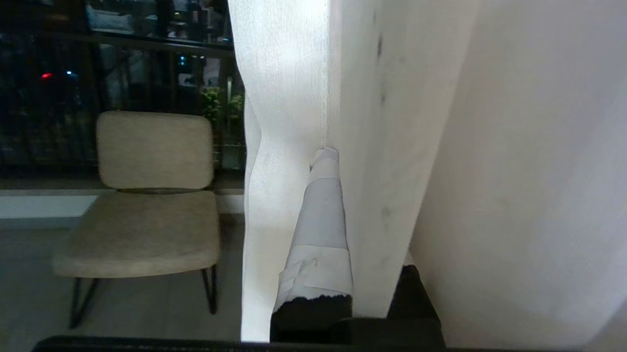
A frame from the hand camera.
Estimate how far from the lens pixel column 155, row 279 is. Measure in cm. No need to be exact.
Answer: 155
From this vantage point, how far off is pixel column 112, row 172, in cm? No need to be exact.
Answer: 149
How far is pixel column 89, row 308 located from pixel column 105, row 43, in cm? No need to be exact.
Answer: 121
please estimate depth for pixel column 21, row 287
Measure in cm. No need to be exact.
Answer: 142
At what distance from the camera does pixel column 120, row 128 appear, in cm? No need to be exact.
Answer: 143
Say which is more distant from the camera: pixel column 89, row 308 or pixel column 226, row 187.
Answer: pixel column 226, row 187
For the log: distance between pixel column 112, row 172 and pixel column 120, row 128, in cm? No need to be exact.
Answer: 22
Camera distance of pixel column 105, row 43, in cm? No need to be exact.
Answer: 145
